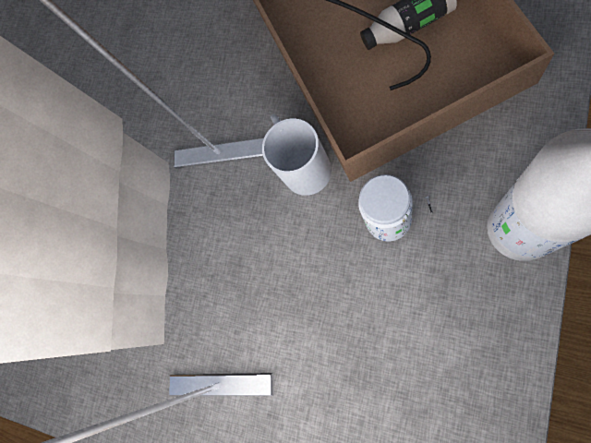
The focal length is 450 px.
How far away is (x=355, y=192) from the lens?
0.669 metres

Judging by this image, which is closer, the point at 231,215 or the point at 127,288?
the point at 127,288

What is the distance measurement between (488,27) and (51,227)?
0.649 m

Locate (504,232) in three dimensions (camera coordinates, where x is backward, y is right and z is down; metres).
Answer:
(-0.528, 0.247, 0.013)

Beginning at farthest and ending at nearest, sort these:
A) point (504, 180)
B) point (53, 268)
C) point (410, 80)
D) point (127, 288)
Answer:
point (410, 80)
point (504, 180)
point (127, 288)
point (53, 268)

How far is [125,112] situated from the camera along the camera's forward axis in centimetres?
80.0

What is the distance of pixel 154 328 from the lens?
51.5 centimetres

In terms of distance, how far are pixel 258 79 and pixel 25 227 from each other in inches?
19.88

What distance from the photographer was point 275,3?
76.9 centimetres

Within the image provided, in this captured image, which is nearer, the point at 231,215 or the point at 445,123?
the point at 445,123

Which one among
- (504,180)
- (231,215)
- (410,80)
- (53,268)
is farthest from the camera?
(231,215)

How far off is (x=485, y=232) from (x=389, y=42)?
0.319 m

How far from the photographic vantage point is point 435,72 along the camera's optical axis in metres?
0.674

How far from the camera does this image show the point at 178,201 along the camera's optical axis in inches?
29.00

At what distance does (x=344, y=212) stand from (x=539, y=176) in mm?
314

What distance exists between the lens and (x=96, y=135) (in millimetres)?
413

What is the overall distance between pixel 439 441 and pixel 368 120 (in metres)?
0.457

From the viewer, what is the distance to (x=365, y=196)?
537 millimetres

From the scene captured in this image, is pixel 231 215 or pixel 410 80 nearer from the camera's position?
pixel 410 80

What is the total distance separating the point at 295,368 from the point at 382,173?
31.2 cm

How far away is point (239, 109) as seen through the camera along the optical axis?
2.446 ft

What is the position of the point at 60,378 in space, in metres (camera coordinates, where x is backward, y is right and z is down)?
(-0.721, -0.379, 0.254)

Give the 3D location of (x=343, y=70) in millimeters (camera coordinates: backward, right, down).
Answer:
(-712, 76, -241)
